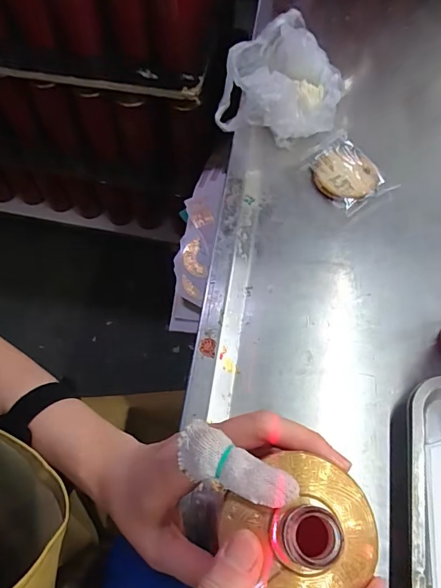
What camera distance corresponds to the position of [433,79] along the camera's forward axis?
0.70 m

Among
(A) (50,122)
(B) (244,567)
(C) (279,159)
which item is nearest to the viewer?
(B) (244,567)

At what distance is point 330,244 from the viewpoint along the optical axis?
485 mm

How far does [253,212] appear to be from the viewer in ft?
1.64

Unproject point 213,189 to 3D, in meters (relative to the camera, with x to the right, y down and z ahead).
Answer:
(-0.014, -0.191, 0.861)

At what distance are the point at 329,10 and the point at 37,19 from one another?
1.656 feet

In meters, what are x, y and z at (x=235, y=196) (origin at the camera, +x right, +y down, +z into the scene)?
(0.017, -0.106, 0.511)

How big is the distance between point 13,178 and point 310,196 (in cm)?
90.6

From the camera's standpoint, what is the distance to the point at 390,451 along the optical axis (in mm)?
371

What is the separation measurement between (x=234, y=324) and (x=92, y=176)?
30.26 inches

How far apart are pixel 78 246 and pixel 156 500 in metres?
1.12

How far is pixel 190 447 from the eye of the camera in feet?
0.64

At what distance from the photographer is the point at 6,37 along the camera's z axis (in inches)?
33.38

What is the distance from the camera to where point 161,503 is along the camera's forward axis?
21.9cm

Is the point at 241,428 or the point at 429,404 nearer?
the point at 241,428

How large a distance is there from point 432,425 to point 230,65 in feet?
1.50

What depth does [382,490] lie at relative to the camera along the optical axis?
35.0cm

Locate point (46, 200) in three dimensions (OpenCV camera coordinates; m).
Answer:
(-0.496, -0.244, 1.224)

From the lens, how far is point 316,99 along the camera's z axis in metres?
0.57

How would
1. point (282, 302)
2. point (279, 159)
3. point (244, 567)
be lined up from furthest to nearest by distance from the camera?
1. point (279, 159)
2. point (282, 302)
3. point (244, 567)

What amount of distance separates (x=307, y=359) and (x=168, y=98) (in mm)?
646

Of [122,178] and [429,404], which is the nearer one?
[429,404]

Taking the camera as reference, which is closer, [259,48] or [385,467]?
[385,467]
